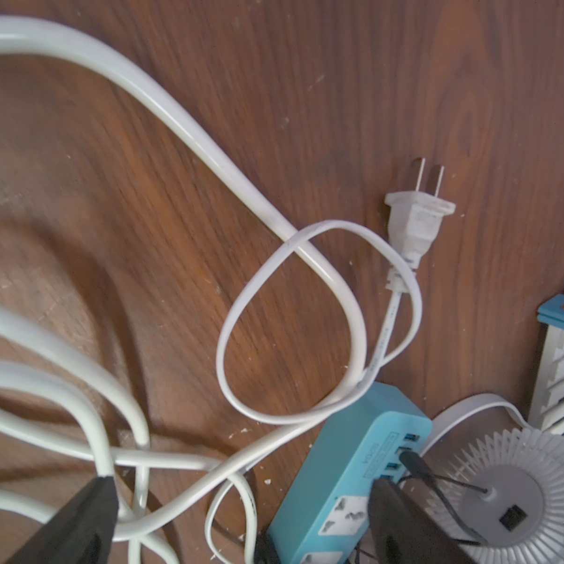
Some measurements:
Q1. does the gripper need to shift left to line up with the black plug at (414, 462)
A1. nope

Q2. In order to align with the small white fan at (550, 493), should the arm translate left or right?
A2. right

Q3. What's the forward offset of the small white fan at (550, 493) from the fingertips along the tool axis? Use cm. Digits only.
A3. 6.4

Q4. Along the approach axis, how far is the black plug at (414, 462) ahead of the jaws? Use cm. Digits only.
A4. 7.1

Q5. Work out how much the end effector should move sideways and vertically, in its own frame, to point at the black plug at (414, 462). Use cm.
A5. right 11.2 and down 9.3

